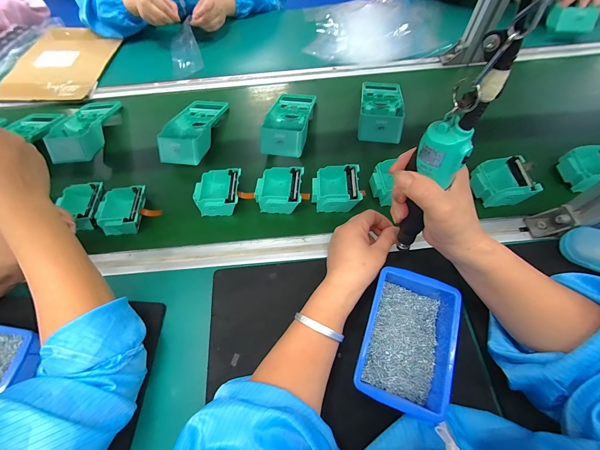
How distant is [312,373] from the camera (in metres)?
0.293

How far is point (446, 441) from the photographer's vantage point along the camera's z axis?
249 mm

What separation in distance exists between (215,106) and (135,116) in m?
0.192

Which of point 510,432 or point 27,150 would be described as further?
point 27,150

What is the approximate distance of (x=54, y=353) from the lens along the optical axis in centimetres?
27.5

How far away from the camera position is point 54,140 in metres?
0.517

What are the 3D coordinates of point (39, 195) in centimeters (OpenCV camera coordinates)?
(-29.9, -3.4, 31.6)

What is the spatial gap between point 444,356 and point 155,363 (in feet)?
1.209

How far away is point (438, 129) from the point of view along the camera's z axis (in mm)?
234

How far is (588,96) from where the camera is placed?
0.557 metres

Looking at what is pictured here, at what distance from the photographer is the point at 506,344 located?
32.0 centimetres

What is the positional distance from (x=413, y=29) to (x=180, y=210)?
0.698m

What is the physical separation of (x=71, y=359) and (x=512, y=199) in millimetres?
620

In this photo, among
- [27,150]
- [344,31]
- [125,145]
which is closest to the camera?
[27,150]

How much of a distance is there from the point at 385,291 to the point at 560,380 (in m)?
0.183

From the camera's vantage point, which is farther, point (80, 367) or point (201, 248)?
point (201, 248)

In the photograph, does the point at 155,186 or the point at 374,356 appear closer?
the point at 374,356

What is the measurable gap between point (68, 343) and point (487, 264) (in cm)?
44.3

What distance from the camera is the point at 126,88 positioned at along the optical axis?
2.160 feet

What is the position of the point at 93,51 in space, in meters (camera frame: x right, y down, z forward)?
(-0.560, -0.472, 0.740)

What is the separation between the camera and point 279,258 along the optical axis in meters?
0.416

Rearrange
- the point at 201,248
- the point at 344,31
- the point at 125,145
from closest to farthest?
the point at 201,248
the point at 125,145
the point at 344,31

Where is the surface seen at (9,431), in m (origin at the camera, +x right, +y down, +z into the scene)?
(-0.240, 0.171, 0.227)
